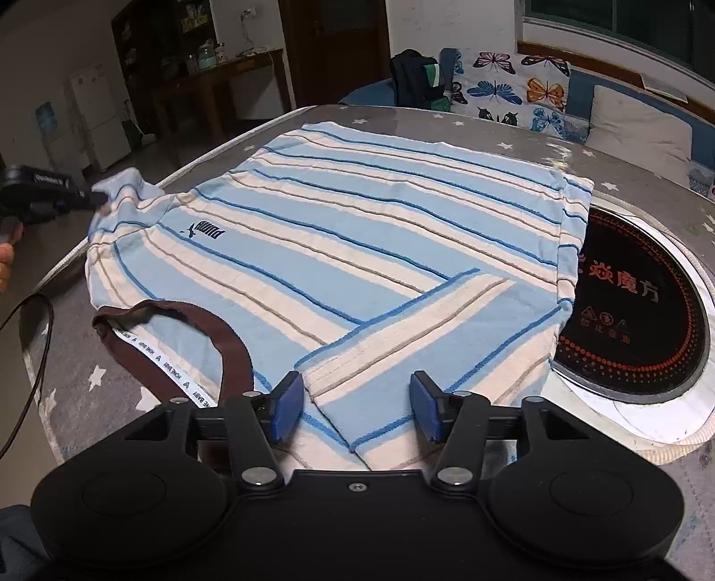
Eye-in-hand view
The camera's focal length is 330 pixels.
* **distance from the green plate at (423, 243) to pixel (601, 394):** Green plate not visible.
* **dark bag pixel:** (414, 76)
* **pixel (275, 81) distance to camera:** 215.3 cm.
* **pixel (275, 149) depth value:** 41.5 cm.
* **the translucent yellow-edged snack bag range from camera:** Not found.
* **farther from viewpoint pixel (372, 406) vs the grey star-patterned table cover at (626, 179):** The grey star-patterned table cover at (626, 179).
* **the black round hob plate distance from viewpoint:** 19.2 cm.
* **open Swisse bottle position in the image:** No open Swisse bottle in this image.
